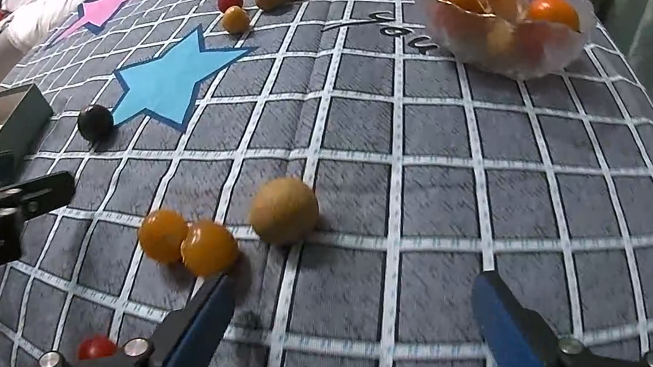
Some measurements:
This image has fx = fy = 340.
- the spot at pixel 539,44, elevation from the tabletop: 3.2 cm.
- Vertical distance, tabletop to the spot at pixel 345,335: 0.0 cm.
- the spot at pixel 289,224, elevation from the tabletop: 1.6 cm.
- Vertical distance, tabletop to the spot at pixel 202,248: 1.7 cm.
